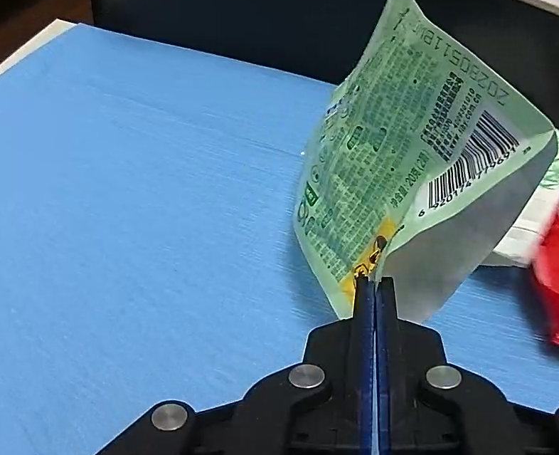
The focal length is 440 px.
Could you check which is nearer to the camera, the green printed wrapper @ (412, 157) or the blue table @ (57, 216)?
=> The green printed wrapper
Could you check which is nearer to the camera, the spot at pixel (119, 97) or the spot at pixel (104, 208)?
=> The spot at pixel (104, 208)
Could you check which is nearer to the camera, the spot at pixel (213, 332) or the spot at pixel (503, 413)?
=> The spot at pixel (503, 413)
